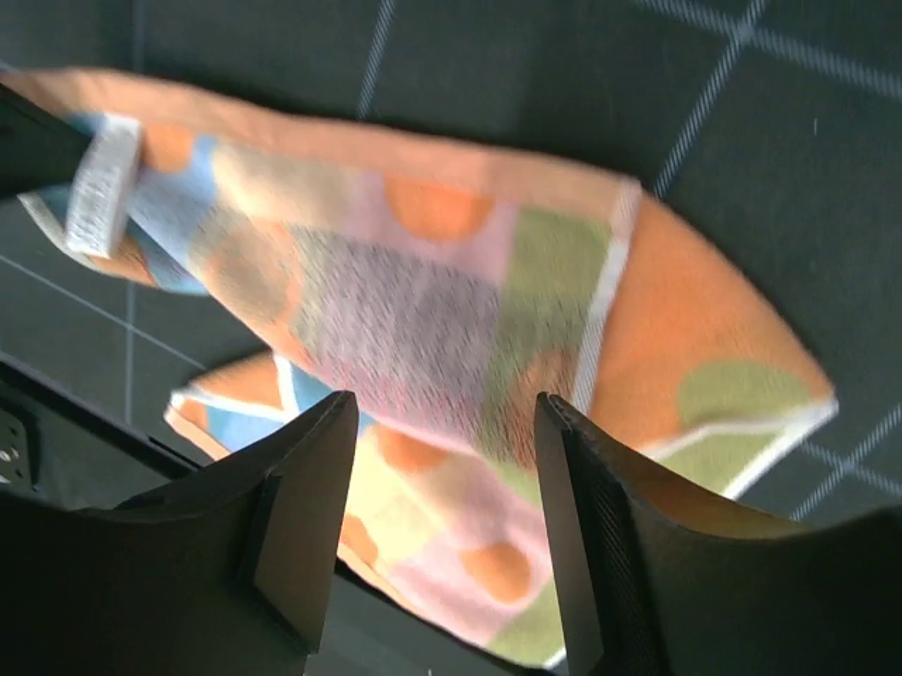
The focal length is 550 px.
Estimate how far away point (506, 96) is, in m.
0.185
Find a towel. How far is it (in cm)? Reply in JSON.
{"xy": [446, 280], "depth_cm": 19.0}
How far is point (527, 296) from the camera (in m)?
0.190
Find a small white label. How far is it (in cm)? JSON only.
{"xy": [107, 169], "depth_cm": 20.5}
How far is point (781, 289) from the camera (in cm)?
17.9
